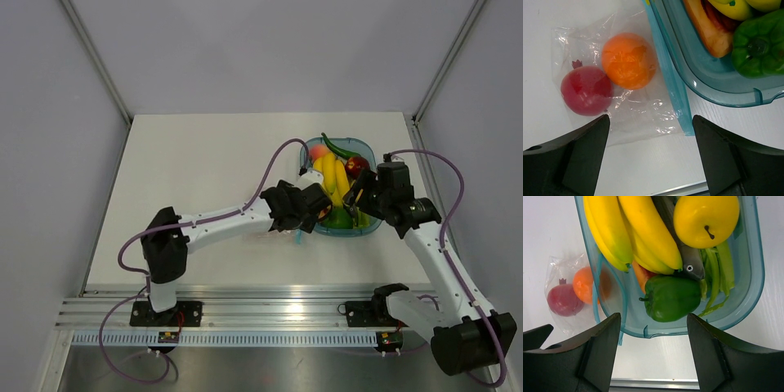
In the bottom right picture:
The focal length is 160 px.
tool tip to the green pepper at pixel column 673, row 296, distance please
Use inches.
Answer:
~3.6 inches.
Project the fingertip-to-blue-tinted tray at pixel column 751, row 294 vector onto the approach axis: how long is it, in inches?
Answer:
~1.7 inches.
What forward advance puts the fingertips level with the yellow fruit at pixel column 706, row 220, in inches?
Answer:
~4.1 inches.
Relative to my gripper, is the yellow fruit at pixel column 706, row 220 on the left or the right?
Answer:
Right.
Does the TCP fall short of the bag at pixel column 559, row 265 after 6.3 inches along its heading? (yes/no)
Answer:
Yes.
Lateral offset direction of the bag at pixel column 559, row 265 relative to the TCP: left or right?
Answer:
Left.
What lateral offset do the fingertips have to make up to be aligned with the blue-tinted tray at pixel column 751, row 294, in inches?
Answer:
Right by 4.7 inches.
